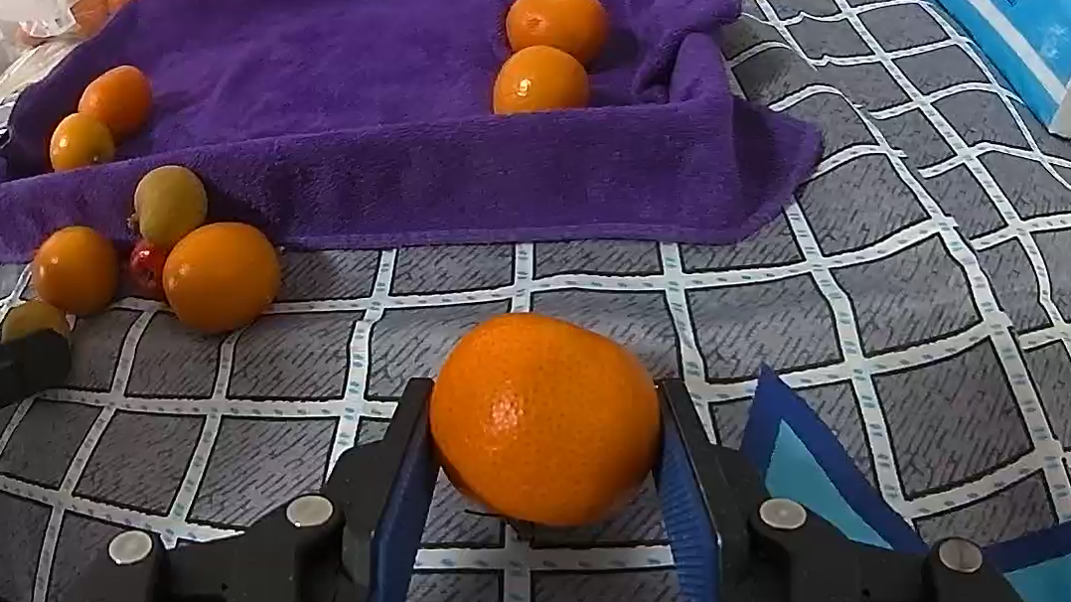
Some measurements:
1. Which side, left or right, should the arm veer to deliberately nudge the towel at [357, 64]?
left
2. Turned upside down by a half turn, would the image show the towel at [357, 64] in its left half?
no
